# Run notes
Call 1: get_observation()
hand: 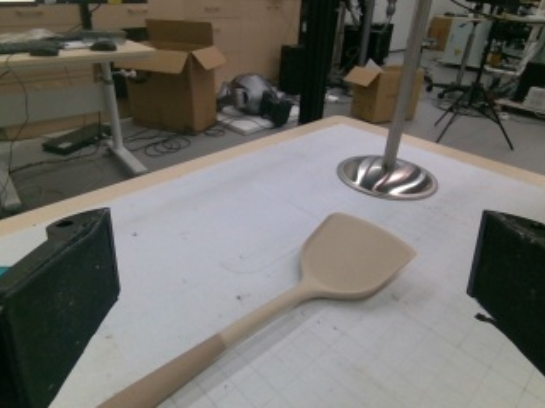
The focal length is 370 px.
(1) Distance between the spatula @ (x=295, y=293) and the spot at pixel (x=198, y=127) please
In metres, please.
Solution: 2.29
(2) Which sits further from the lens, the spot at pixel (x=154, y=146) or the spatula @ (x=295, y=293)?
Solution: spot at pixel (x=154, y=146)
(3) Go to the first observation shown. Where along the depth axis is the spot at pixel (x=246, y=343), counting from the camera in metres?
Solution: 0.30
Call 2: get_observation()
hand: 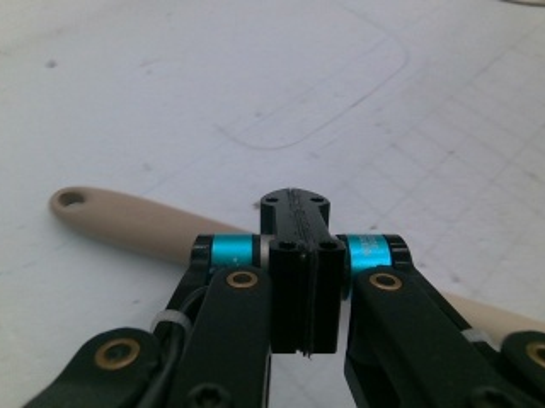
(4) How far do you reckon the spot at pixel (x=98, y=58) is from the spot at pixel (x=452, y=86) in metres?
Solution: 0.21
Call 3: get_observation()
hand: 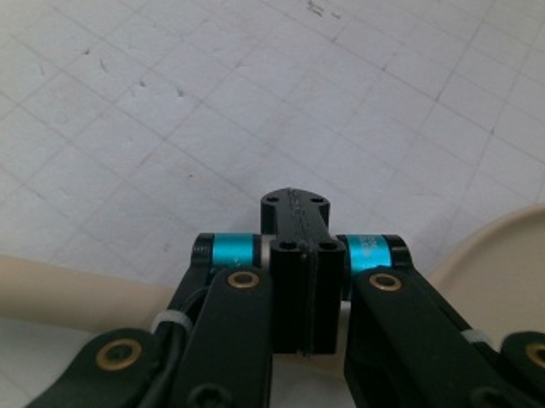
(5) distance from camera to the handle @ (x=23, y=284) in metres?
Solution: 0.09
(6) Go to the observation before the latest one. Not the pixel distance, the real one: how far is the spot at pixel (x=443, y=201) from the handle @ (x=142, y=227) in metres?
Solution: 0.14
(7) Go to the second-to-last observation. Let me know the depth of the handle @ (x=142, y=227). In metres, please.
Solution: 0.15
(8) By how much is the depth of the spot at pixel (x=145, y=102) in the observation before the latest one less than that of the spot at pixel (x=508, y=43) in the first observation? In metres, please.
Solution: 3.31
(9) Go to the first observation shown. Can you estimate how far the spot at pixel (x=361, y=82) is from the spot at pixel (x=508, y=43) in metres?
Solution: 1.78
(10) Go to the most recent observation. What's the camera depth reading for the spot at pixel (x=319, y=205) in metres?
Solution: 0.09
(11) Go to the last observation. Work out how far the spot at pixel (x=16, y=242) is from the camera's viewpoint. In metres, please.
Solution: 0.10
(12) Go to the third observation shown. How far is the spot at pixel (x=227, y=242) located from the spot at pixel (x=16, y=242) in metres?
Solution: 0.07
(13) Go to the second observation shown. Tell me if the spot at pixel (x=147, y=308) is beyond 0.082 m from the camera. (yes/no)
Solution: yes
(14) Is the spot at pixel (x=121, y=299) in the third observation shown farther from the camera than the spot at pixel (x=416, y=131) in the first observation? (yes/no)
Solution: no
